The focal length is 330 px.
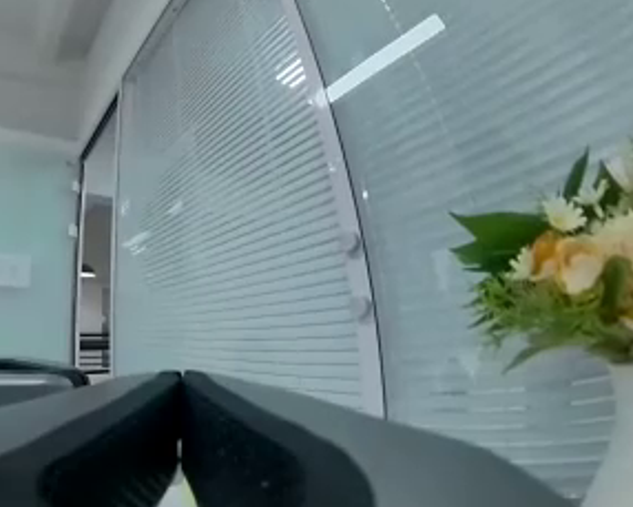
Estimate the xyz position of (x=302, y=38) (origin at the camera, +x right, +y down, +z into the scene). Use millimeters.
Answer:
(-2, -427, 610)

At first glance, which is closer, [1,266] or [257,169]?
[257,169]

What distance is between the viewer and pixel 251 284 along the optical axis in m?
0.686

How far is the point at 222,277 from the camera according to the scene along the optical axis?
74.8 centimetres

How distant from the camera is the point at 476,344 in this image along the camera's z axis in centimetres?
43.0

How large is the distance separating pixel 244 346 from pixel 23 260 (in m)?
1.795

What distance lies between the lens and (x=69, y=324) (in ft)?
5.472

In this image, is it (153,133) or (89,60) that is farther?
(89,60)

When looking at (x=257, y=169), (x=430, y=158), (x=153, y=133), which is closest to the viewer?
(x=430, y=158)

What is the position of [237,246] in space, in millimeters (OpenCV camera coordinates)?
(-168, -13, 723)

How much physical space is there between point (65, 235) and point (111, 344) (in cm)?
112.8

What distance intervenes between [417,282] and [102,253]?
2.099 m

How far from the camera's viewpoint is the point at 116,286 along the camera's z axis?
1.167 metres

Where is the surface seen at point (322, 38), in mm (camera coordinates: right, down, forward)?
(36, -407, 590)

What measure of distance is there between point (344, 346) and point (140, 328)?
0.761 meters

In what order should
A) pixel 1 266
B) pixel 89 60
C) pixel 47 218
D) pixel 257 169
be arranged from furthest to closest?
1. pixel 89 60
2. pixel 47 218
3. pixel 1 266
4. pixel 257 169

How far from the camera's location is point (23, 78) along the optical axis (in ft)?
5.459

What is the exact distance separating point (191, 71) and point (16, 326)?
1767 millimetres

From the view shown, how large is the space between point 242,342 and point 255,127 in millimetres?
472

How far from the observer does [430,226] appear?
0.476 m

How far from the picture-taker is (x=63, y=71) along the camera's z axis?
6.407ft

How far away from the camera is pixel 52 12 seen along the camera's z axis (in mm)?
1507

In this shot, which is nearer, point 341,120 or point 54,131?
point 341,120
